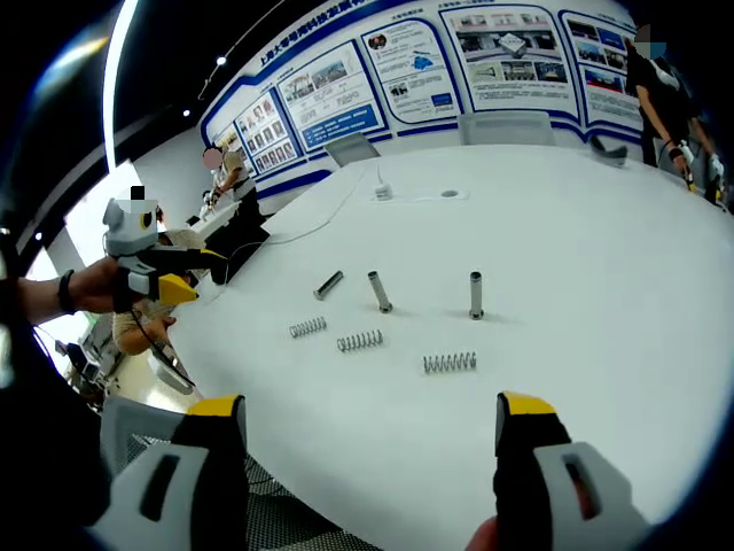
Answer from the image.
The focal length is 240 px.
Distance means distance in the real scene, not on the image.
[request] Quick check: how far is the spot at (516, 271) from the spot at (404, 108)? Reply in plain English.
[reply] Between the spot at (516, 271) and the spot at (404, 108), the distance is 2.21 meters.
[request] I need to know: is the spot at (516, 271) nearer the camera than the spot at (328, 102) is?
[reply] yes
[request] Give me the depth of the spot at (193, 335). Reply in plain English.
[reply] The scene depth at the spot at (193, 335) is 0.42 meters.
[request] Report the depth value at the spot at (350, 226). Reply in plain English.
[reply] As far as I can tell, the spot at (350, 226) is 0.54 meters from the camera.
